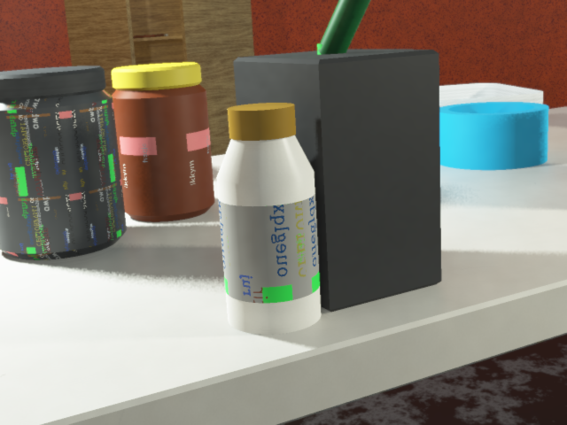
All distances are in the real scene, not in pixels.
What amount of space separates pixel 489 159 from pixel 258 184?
1.293 ft

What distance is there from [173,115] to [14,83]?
0.388ft

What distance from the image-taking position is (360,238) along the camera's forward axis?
1.231 ft

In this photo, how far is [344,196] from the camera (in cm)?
36.6

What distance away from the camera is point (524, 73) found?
4.021m

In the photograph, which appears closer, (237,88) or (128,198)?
(237,88)

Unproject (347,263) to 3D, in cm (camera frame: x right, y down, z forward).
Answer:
(3.0, 2.4, 37.4)

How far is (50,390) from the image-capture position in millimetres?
312

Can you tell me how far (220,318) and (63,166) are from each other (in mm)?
162

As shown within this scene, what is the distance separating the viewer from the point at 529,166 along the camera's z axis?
68.8 centimetres

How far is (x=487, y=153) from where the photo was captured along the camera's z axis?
2.237 ft

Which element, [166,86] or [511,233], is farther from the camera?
[166,86]

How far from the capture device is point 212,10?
8.158 ft

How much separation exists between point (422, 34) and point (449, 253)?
3520mm

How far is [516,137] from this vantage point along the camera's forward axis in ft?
2.222

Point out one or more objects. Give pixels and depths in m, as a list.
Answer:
- bottle [268, 223]: 0.342 m

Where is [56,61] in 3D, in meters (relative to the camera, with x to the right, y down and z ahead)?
(-0.967, -0.642, 3.360)

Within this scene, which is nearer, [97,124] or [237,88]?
[237,88]
